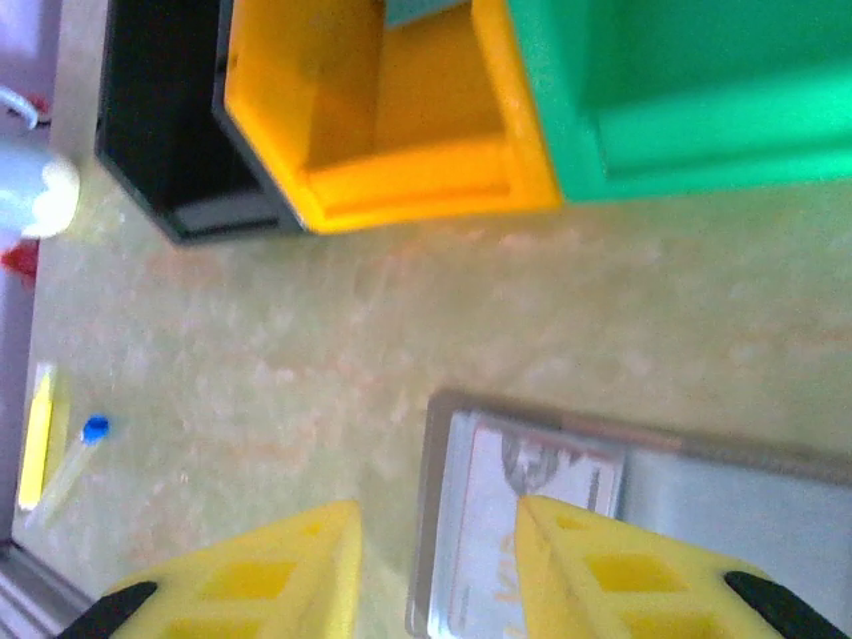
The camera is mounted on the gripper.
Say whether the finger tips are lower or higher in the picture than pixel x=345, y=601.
Higher
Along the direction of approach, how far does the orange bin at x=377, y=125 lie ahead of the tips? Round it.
Roughly 20 cm
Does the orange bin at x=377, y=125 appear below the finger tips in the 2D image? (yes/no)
No
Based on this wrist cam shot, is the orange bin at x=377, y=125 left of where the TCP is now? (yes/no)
Yes
